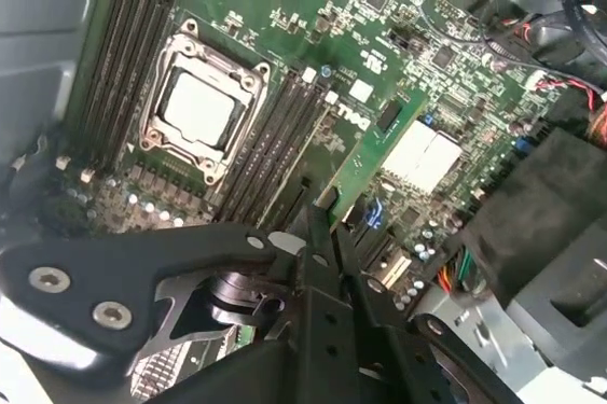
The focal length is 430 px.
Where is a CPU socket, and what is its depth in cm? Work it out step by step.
Location: (204, 105)
Endpoints: (171, 153), (224, 56)
Span in the image = √((224 - 171)² + (153 - 56)²) = 111 px
Actual span ≈ 8.3 cm
Distance from the camera = focal length · actual span / span in the image = 430 · 8.3 / 111 = 32.2 cm
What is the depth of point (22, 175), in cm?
31.2
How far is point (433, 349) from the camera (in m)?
0.117
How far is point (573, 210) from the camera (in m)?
0.231
